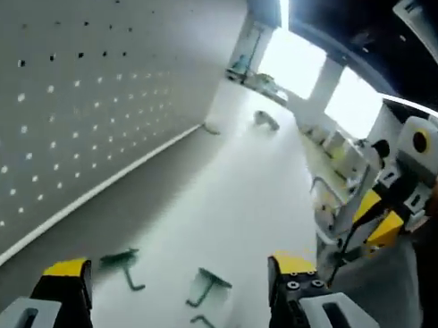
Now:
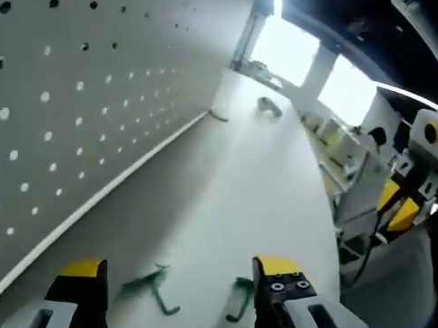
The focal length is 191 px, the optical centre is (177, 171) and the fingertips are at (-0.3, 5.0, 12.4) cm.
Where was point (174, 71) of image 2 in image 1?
[166, 82]
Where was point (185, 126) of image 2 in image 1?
[174, 138]
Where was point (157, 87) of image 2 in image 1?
[148, 98]
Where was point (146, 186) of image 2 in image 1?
[130, 189]
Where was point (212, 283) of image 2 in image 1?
[179, 272]
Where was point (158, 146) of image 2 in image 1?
[144, 156]
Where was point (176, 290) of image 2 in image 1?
[145, 272]
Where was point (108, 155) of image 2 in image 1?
[95, 162]
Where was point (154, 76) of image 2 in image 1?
[145, 87]
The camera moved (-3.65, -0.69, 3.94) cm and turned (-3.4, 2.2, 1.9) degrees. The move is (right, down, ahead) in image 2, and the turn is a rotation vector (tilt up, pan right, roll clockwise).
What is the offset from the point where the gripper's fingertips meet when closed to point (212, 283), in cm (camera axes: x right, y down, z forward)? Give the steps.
In image 1: (179, 272)
Lens distortion: too large to triangulate
Estimated depth: about 15.6 cm
Right of the camera: about 3.3 cm
Down from the camera: about 10.7 cm
From the fingertips = (right, down, depth) - fingertips = (3.3, 10.7, 15.6) - (-0.3, 5.0, 12.4) = (3.6, 5.7, 3.2) cm
Is that point where the fingertips would close? no
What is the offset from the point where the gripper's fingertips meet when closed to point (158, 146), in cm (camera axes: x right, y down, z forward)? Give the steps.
In image 1: (144, 156)
Lens distortion: too large to triangulate
Estimated depth: about 28.3 cm
Right of the camera = (x - centre x) * depth / focal length = (158 - 177) * 28.3 / 191 = -2.8 cm
Down from the camera = (y - centre y) * depth / focal length = (146 - 171) * 28.3 / 191 = -3.7 cm
From the fingertips = (right, down, depth) - fingertips = (-2.8, -3.7, 28.3) - (-0.3, 5.0, 12.4) = (-2.5, -8.7, 15.9) cm
Is that point where the fingertips would close? no
